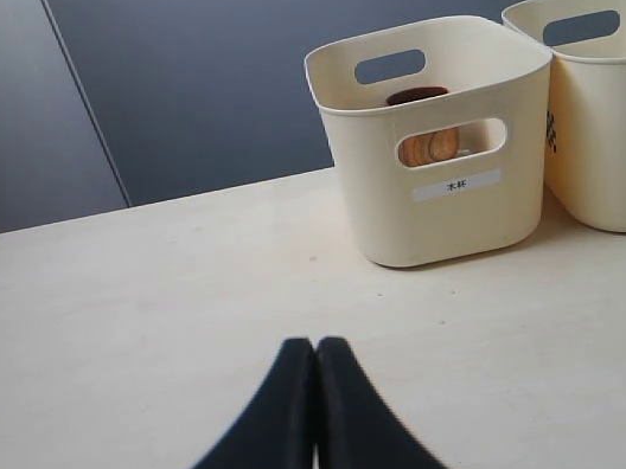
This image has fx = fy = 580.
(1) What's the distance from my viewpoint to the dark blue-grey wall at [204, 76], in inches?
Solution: I'd say 39.4 inches.
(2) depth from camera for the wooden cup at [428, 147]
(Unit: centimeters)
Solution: Somewhere near 56.9 centimeters.
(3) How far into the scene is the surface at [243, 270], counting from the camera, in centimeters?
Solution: It's 56.0 centimeters away.
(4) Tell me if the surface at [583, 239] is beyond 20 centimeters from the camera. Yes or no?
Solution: yes
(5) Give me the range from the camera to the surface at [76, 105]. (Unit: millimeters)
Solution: The camera is 1017 millimeters from the surface at [76, 105].
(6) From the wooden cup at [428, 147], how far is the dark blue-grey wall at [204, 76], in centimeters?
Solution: ~55.7 centimeters
